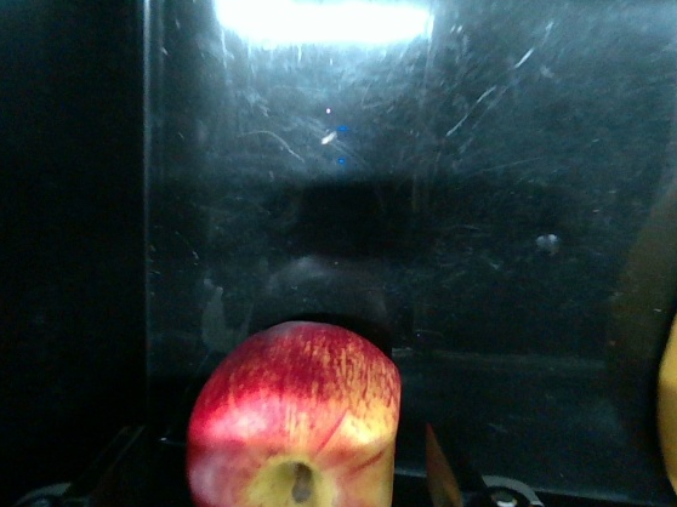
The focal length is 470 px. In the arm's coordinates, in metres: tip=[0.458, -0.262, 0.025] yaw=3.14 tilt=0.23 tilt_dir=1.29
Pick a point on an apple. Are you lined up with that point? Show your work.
Apple: at (295, 451)
Going straight down, the gripper lands at: (290, 435)
Error right in the image ≈ 0.006 m
Error up in the image ≈ 0.018 m (measured in the arm's xy plane; from this camera angle, the point appears below the landing spot)
Image right, in the arm's axes = (cos(yaw), sin(yaw)) = (cos(3.14), sin(3.14)) = (-1.000, 0.002)
Image up, in the arm's axes = (-sin(yaw), cos(yaw)) = (-0.002, -1.000)
Move = error right × image right + error up × image up = 0.006 × (-1.000, 0.002) + 0.018 × (-0.002, -1.000) = (-0.006, -0.018) m
Goal = tip + move = (0.458, -0.262) + (-0.006, -0.018) = (0.452, -0.280) m
Distance to move = √((-0.006)² + (-0.018)²) = 0.019 m
Lined up (within 0.02 m)? 0.019 < 0.02, so yes
